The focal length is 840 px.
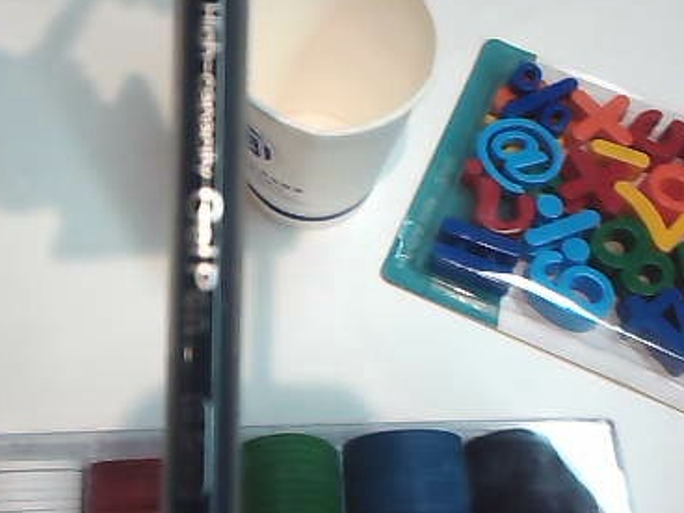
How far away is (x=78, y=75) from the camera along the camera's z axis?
1.152 ft

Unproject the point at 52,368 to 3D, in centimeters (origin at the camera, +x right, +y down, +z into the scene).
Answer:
(-10.3, 4.0, 29.7)

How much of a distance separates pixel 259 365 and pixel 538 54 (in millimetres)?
188

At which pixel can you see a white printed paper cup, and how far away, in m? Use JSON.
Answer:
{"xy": [331, 82], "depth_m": 0.330}

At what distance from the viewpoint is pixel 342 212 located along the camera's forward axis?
1.052 feet

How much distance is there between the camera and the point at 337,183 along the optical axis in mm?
290

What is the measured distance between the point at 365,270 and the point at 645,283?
0.106 metres

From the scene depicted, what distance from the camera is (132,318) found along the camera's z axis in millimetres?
308

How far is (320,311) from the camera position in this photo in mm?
317

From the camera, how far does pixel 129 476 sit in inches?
9.69

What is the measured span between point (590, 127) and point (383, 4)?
111 mm

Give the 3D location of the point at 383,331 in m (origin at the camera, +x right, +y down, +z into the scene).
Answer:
(0.015, 0.028, 0.316)

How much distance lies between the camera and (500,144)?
1.130 ft

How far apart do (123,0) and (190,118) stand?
316 millimetres

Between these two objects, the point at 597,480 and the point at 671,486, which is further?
the point at 671,486

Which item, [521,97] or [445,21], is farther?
[445,21]

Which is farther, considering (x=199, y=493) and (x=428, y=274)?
(x=428, y=274)

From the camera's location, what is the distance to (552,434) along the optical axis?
264 millimetres
